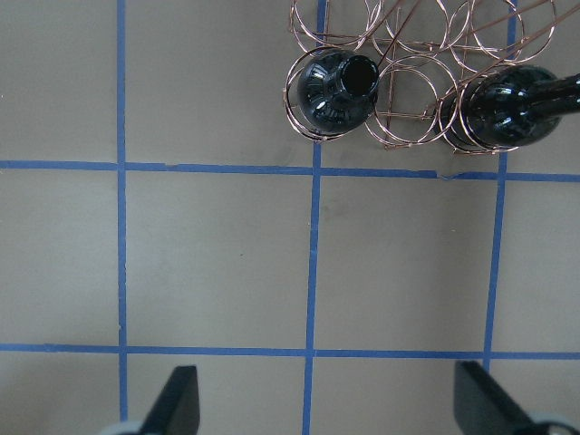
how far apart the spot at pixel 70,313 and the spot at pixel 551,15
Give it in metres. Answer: 0.711
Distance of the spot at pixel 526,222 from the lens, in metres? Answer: 0.542
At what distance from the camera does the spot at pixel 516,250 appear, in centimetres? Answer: 54.5
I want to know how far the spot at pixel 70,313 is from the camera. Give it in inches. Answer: 21.3
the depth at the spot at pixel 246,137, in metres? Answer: 0.523
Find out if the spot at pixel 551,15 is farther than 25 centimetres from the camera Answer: yes
